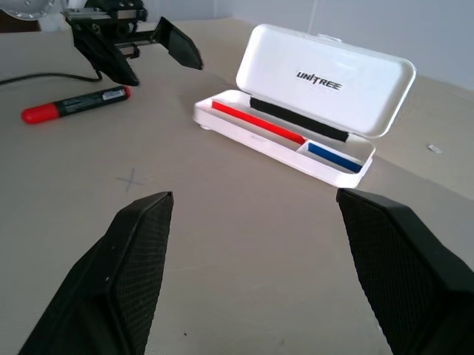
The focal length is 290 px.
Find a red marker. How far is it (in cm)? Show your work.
Position in the image: (64, 107)
Edge pixels: (22, 118), (130, 90)
Apparent span = sqrt((130 - 22)^2 + (118 - 90)^2) = 112 px
Actual span ≈ 12.6 cm
Depth = focal length * actual span / apparent span = 290 * 12.6 / 112 = 32.6 cm
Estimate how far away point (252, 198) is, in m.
0.259
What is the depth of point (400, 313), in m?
0.067
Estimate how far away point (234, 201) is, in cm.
25.5
